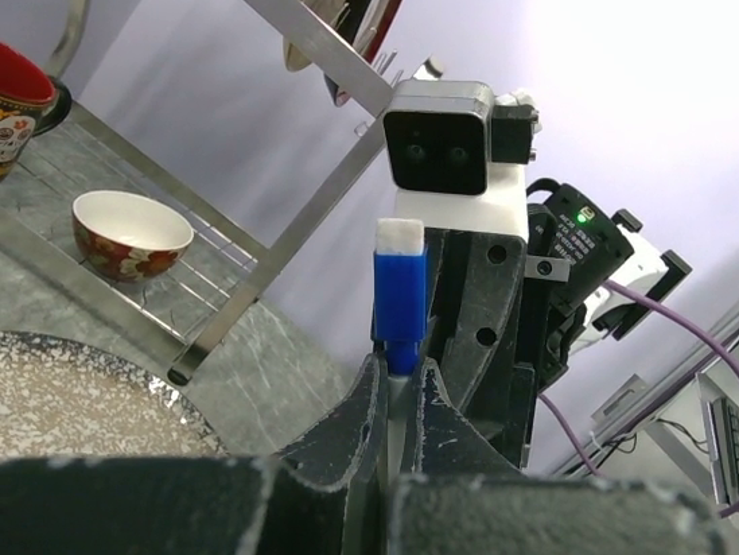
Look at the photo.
The approach-axis offset between the TCP and the plate at (73, 399) is 0.13 m.
Laterally, the plate at (73, 399) lies away from the gripper tips by 0.29 m to the left.
